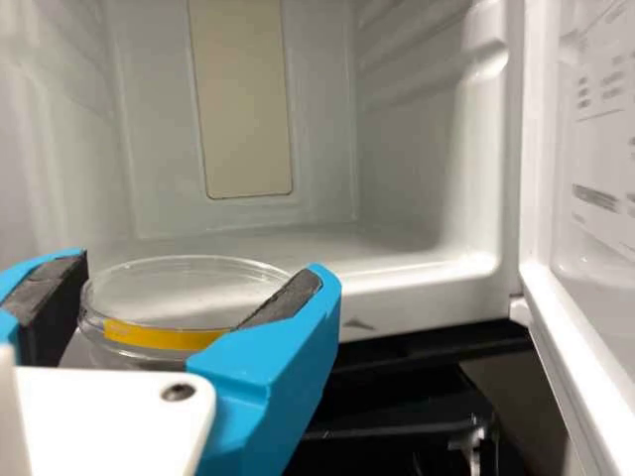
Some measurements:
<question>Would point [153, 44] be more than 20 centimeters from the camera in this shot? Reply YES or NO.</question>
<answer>YES</answer>
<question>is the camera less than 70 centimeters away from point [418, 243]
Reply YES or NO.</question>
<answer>YES</answer>
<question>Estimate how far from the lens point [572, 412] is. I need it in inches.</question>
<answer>6.2 inches</answer>
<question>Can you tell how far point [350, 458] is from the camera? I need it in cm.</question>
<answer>24.7 centimeters</answer>
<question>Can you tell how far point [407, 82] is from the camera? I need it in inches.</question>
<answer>15.1 inches</answer>
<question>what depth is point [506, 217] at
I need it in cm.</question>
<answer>27.6 centimeters</answer>
